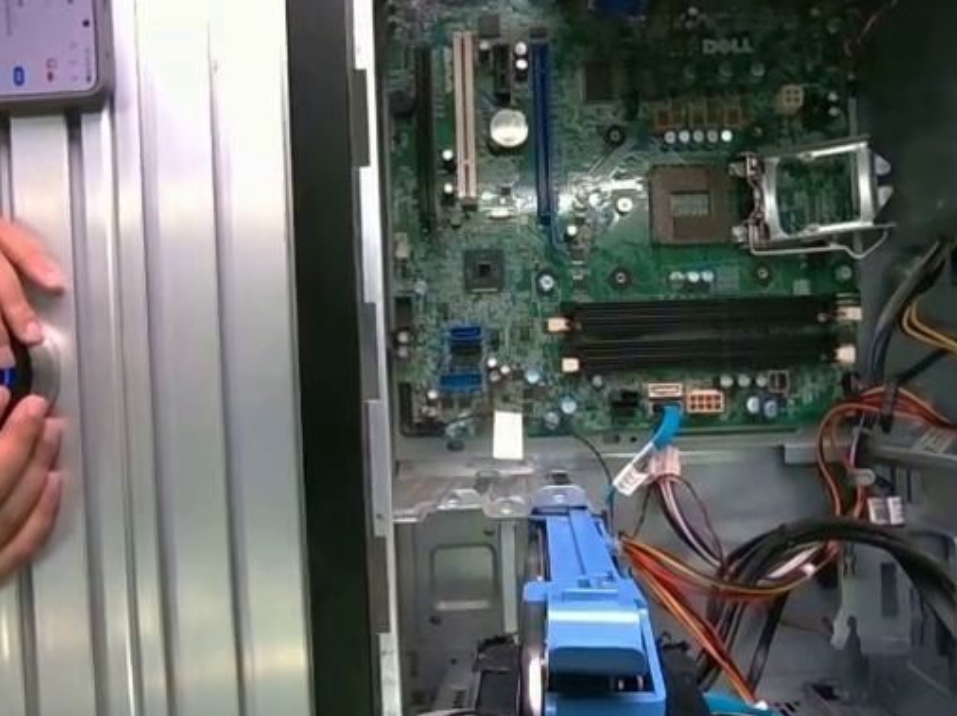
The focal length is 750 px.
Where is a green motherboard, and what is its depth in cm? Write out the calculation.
Location: (579, 284)
Opposite edges: (615, 20), (626, 428)
Size in pixels = √((626 - 615)² + (428 - 20)²) = 408 px
True size ≈ 21.4 cm
Distance = focal length · true size / size in pixels = 750 · 21.4 / 408 = 39.3 cm
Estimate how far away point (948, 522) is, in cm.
31.6
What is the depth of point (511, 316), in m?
0.390
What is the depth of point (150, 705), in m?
0.409
